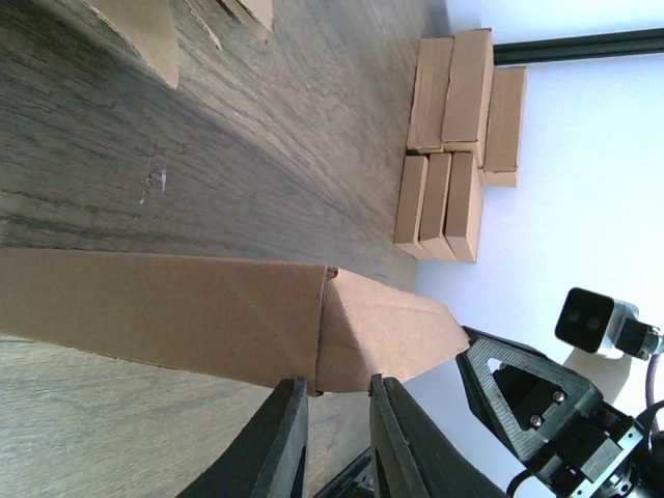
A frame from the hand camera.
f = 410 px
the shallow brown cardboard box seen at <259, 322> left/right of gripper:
Left
